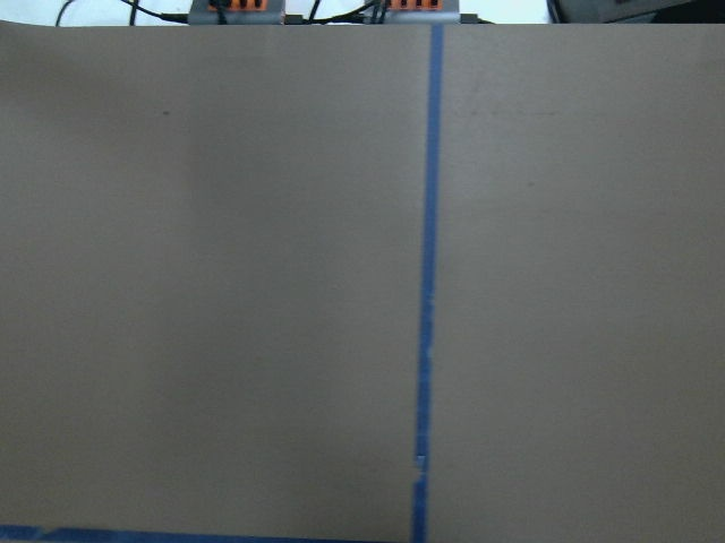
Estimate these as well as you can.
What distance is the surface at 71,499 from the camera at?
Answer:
~36.9cm
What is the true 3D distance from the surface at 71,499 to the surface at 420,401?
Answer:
~25.7cm
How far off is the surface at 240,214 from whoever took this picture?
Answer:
~40.6cm
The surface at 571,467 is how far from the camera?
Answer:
~36.5cm
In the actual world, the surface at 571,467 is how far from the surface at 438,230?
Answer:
~19.3cm
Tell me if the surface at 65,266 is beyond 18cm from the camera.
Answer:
yes
